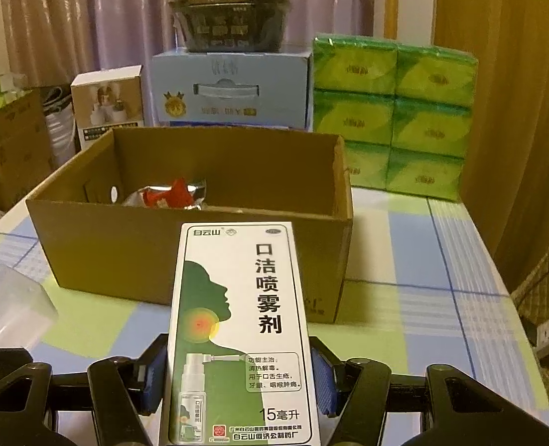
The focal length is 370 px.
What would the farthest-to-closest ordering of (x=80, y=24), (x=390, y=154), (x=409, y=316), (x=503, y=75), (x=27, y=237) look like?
1. (x=80, y=24)
2. (x=503, y=75)
3. (x=390, y=154)
4. (x=27, y=237)
5. (x=409, y=316)

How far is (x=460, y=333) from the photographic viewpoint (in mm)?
365

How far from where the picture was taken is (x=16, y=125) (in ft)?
3.615

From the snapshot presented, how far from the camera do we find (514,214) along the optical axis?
841mm

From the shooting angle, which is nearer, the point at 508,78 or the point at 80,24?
the point at 508,78

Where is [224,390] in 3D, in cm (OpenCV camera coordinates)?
(-1.5, 5.3, 11.0)

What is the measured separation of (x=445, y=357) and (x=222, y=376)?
309 mm

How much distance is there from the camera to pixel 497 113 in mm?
718

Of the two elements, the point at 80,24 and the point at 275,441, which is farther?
the point at 80,24

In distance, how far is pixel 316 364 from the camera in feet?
0.386

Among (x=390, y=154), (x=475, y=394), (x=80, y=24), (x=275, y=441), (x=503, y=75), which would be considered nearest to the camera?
(x=475, y=394)

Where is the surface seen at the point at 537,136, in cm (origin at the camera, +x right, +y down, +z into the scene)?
(64.3, -22.2, 72.5)

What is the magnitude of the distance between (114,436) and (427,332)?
0.376 meters

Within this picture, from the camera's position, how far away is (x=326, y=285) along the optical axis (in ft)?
1.141

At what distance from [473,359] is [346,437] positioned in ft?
1.149

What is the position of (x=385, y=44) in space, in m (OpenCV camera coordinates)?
(0.174, -0.274, 0.509)

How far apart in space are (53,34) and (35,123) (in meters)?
0.613

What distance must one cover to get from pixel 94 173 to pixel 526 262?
109.1 cm

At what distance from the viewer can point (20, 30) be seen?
1.448 meters

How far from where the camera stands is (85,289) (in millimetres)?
397

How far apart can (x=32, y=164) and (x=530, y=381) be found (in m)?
1.589

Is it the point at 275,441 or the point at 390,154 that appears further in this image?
the point at 390,154

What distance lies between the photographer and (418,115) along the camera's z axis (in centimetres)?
54.4
